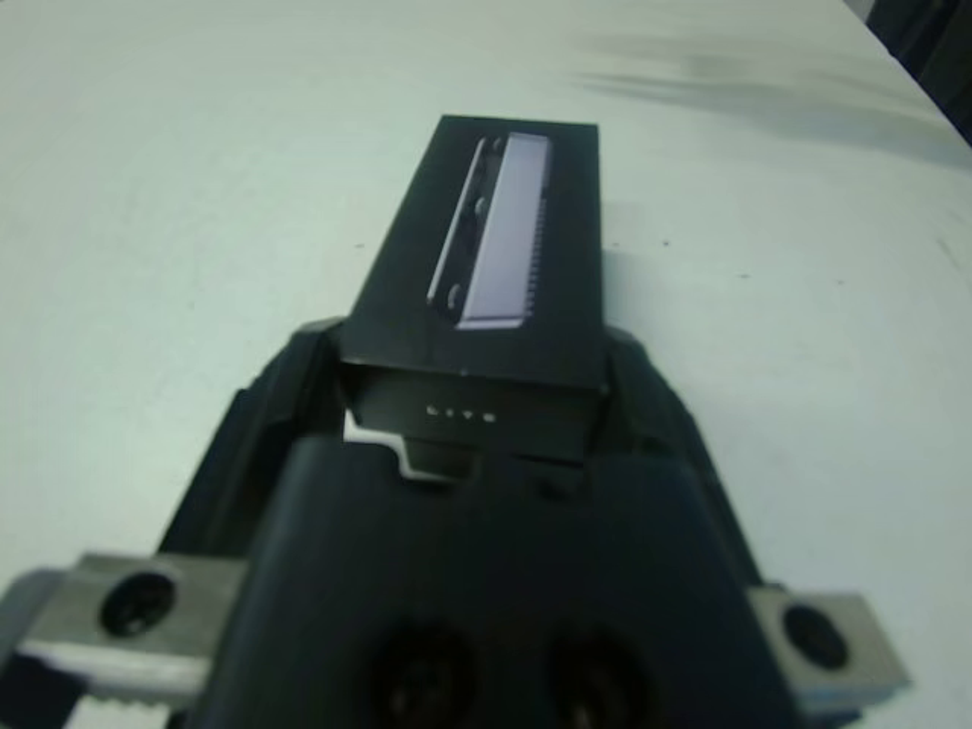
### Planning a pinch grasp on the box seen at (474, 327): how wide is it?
About 5 centimetres across.

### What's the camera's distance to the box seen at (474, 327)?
The camera is 10 centimetres from the box seen at (474, 327).

